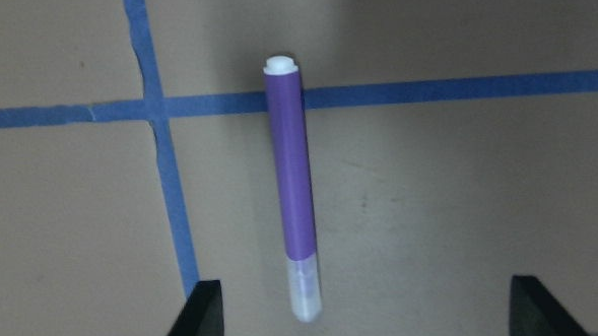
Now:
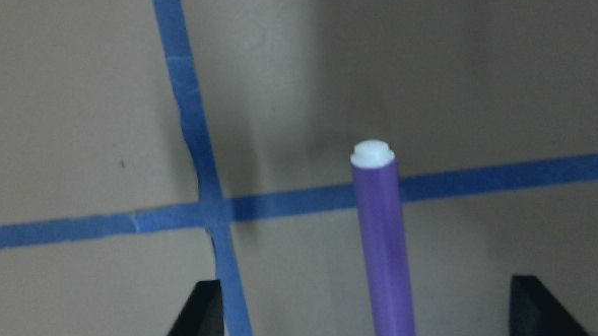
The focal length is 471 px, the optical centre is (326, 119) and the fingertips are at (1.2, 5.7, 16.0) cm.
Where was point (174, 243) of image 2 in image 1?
[123, 131]
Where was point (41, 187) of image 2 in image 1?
[15, 79]
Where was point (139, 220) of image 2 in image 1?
[95, 111]
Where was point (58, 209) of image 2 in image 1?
[29, 99]
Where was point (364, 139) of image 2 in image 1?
[276, 55]
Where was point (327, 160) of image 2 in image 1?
[248, 71]
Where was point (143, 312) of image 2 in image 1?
[98, 187]
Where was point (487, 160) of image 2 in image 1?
[373, 79]
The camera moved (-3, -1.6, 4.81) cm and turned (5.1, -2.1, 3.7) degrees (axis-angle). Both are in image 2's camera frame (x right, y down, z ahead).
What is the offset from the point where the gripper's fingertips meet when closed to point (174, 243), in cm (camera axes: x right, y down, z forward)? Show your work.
In image 1: (123, 131)
Lens distortion: small
Without the rotation = (123, 131) rotated by (-5.1, 2.1, -3.7) degrees = (144, 185)
Parallax in y = 185 - 243 = -58 px
Pixels from centre = 185 - 119 = 66 px
Depth = (focal length × move down - pixels from centre × move ahead) / parallax = (471 × (-1.6) - 66 × 4.81) / (-58) = (-753.6 - 317.46) / (-58) = -1071.06 / (-58) = 18.5 cm
Right of the camera = (x - centre x) × depth / focal length = (174 - 326) × 18.5 / 471 = -6.0 cm
Down from the camera = (y - centre y) × depth / focal length = (243 - 119) × 18.5 / 471 = 4.9 cm
From the fingertips = (right, down, depth) - fingertips = (-6.0, 4.9, 18.5) - (1.2, 5.7, 16.0) = (-7.2, -0.8, 2.5) cm
Is that point where the fingertips would close? no
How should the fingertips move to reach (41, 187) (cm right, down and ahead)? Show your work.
In image 1: (15, 79)
Lens distortion: small
Without the rotation = (15, 79) rotated by (-5.1, 2.1, -3.7) degrees = (39, 141)
Parallax in y = 141 - 187 = -46 px
Pixels from centre = 141 - 119 = 22 px
Depth = (focal length × move down - pixels from centre × move ahead) / parallax = (471 × (-1.6) - 22 × 4.81) / (-46) = (-753.6 - 105.82) / (-46) = -859.42 / (-46) = 18.7 cm
Right of the camera = (x - centre x) × depth / focal length = (41 - 326) × 18.7 / 471 = -11.3 cm
Down from the camera = (y - centre y) × depth / focal length = (187 - 119) × 18.7 / 471 = 2.7 cm
From the fingertips = (right, down, depth) - fingertips = (-11.3, 2.7, 18.7) - (1.2, 5.7, 16.0) = (-12.5, -3.0, 2.7) cm
Is that point where the fingertips would close? no
